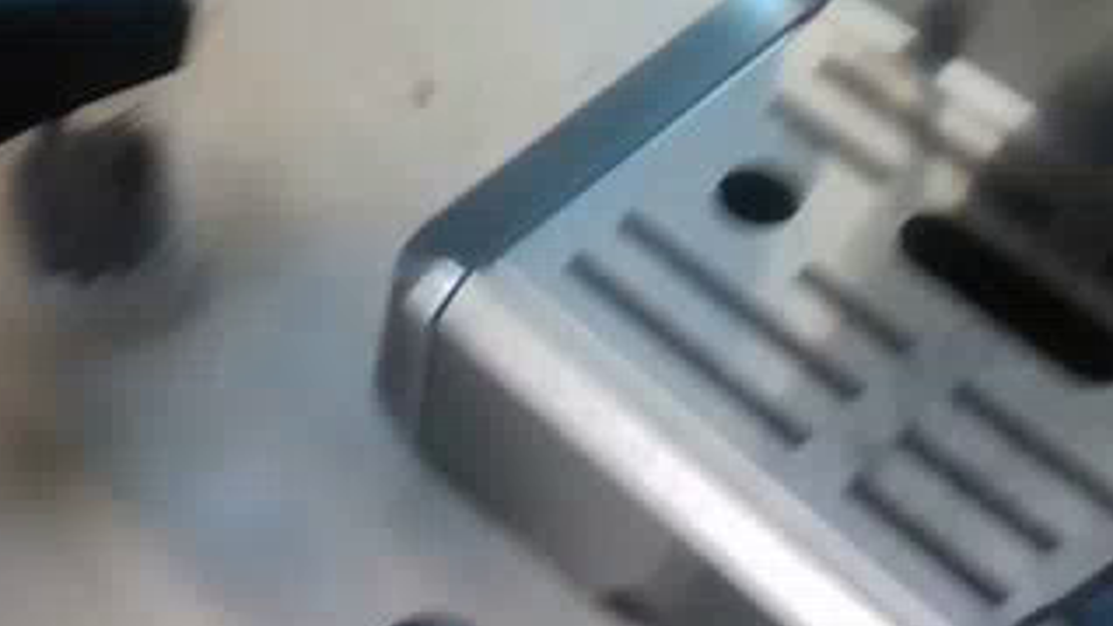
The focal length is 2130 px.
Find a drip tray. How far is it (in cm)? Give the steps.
Pixel: (810, 417)
Edge pixels: (585, 584), (979, 217)
Apparent size = √((979 - 585)² + (584 - 217)²) = 538 px
Actual size ≈ 11.4 cm
Distance = focal length · actual size / apparent size = 2130 · 11.4 / 538 = 45.1 cm
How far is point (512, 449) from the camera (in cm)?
45.0
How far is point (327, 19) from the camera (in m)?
0.591
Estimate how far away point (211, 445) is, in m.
0.496
